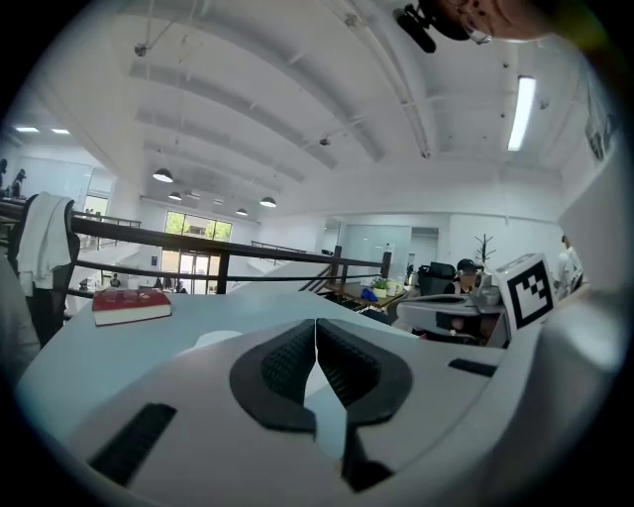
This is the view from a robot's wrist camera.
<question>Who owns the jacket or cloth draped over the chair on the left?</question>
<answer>The photo can't show that.</answer>
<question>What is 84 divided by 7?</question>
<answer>It's 12.</answer>
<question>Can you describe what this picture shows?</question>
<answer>A fisheye view past a black two-fingered gripper shows a pale table with a red book on it, in a bright white room with railings, hanging lamps and a few people in the background.</answer>
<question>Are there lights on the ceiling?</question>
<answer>Yes, there are lights on the ceiling.</answer>
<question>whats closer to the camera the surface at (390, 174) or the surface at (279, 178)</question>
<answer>The surface at (390, 174)</answer>
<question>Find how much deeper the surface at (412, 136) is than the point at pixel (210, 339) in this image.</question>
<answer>6.6 ft</answer>
